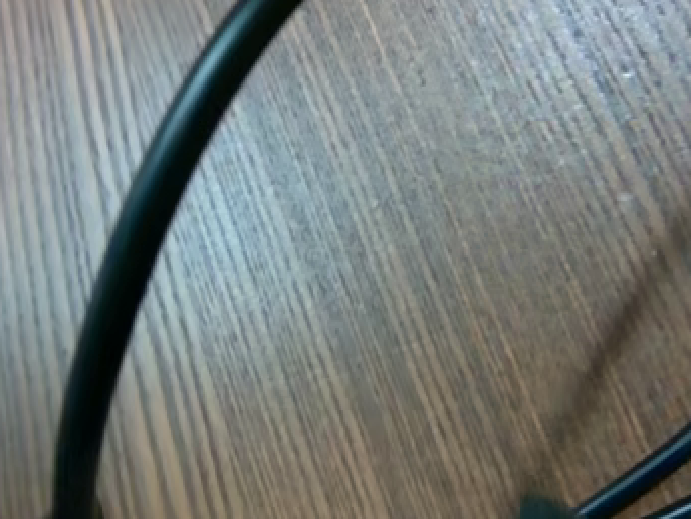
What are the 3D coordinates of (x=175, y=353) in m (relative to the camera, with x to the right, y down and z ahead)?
(-0.041, 0.023, 0.156)

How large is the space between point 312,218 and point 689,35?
0.076m

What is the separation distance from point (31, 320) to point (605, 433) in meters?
0.151

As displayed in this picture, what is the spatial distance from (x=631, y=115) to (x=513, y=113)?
20mm

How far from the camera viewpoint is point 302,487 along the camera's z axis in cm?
13.7

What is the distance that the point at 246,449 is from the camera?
0.474 feet

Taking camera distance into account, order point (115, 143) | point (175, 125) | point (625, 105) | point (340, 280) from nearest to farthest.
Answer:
point (175, 125), point (625, 105), point (340, 280), point (115, 143)

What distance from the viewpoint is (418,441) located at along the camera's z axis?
0.126 meters

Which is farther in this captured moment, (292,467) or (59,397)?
(59,397)

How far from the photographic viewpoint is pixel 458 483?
0.400 feet

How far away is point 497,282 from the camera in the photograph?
122 millimetres

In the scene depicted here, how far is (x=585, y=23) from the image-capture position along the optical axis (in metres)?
0.118

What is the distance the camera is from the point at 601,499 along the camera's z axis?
4.32 inches

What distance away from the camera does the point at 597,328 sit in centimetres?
11.3

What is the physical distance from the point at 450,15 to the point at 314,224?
50 mm

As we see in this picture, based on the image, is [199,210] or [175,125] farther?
[199,210]

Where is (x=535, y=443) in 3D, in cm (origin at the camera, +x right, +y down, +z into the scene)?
(3.4, 3.3, 11.6)

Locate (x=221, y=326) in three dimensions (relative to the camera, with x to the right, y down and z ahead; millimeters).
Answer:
(-29, 16, 150)

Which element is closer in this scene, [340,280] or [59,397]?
[340,280]

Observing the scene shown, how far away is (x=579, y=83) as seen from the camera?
118 millimetres

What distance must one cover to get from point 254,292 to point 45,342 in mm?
72

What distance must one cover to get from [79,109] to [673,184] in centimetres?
14.7

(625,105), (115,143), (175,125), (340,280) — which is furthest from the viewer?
(115,143)
